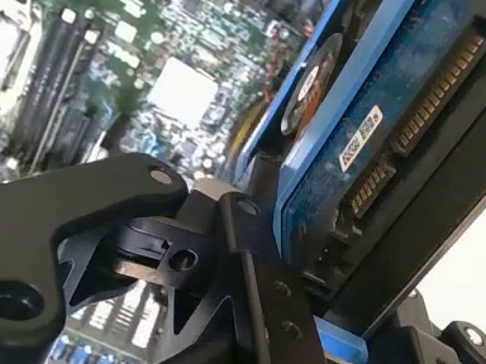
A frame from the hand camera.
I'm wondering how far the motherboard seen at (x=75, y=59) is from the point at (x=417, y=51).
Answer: 38.3 cm
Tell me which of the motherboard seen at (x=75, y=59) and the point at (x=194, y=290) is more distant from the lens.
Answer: the motherboard seen at (x=75, y=59)
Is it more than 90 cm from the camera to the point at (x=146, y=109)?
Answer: no
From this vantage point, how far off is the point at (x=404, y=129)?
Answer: 9.5 cm
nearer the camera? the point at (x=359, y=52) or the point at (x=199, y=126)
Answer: the point at (x=359, y=52)
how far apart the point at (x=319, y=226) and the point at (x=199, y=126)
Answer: 35.3 cm
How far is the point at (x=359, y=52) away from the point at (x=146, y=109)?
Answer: 34.8 cm
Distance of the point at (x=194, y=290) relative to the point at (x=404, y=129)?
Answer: 5.5 cm
